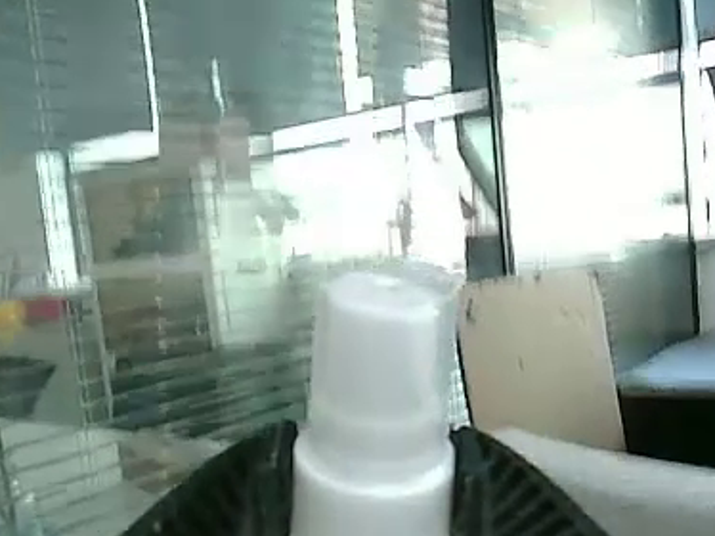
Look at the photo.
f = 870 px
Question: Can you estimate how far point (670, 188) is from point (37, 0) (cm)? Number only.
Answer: 177.2

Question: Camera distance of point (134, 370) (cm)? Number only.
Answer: 86.6

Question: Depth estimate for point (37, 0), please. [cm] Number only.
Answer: 80.6

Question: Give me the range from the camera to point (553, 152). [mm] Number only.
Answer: 1701

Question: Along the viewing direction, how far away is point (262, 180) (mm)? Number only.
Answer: 1032

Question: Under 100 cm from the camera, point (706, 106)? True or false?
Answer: False.

